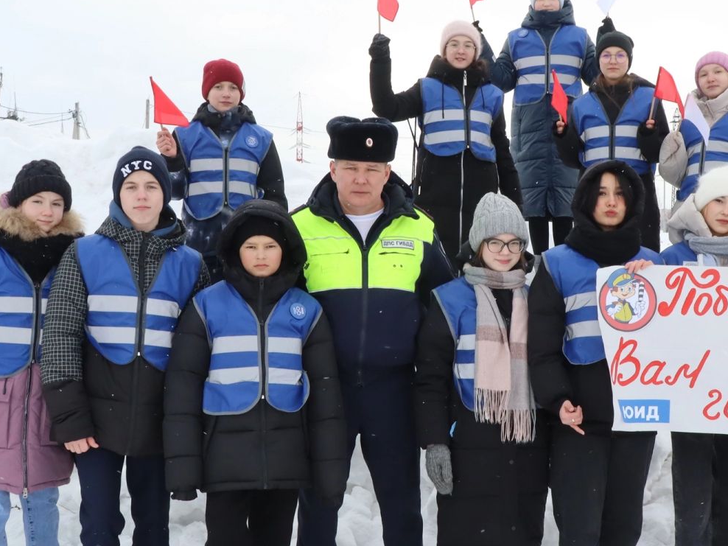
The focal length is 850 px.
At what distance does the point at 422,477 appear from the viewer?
5851 mm

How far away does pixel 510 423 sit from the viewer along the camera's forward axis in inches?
155

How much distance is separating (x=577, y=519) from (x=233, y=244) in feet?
6.70

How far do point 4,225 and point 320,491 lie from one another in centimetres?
196

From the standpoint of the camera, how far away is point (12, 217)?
169 inches

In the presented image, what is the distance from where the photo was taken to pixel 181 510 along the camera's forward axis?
217 inches

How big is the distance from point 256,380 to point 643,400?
1.76 metres

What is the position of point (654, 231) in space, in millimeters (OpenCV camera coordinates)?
(2196, -321, 6255)

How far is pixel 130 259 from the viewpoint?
4149 mm

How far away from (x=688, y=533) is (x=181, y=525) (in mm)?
3118

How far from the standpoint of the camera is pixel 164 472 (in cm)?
420

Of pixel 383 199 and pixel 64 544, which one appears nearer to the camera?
pixel 383 199

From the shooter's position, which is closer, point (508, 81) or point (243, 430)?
point (243, 430)

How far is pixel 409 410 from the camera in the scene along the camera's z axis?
4189mm

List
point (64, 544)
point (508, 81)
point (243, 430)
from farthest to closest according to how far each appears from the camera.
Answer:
1. point (508, 81)
2. point (64, 544)
3. point (243, 430)

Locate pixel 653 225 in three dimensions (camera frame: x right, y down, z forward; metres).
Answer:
(2.18, -0.36, 6.25)

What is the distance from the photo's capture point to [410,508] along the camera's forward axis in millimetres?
4212

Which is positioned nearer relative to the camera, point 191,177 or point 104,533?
point 104,533

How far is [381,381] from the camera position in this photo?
4126 millimetres

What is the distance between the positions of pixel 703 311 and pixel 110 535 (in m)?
2.99

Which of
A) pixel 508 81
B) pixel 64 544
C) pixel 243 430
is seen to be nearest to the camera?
pixel 243 430

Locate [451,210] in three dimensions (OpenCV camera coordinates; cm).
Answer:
(63, -45, 609)

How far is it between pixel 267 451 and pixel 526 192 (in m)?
3.36
